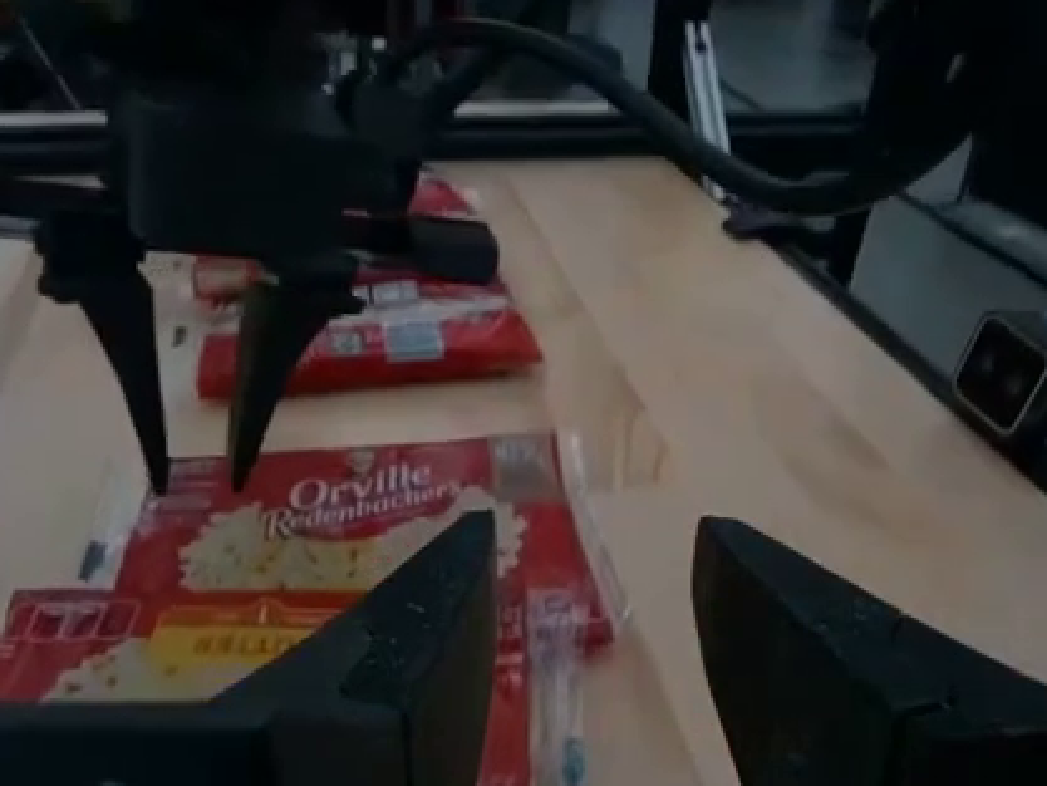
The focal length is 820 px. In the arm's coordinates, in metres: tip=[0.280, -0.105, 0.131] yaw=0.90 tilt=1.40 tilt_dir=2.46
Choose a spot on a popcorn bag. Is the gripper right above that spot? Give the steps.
Popcorn bag: pixel (340, 511)
Where the gripper would land: below the image
Gap right in the image ≈ -0.076 m
Gap up in the image ≈ 0.158 m
Image right, in the arm's axes = (cos(yaw), sin(yaw)) = (cos(0.90), sin(0.90)) = (0.622, 0.783)
Image up, in the arm's axes = (-sin(yaw), cos(yaw)) = (-0.783, 0.622)
Move = gap right * image right + gap up * image up = -0.076 * (0.622, 0.783) + 0.158 * (-0.783, 0.622) = (-0.171, 0.039) m
Goal = tip + move = (0.280, -0.105) + (-0.171, 0.039) = (0.109, -0.066) m
Length of the move = sqrt((-0.171)^2 + 0.039^2) = 0.175 m
Lined up (within 0.02 m)? 0.175 >= 0.02, so no
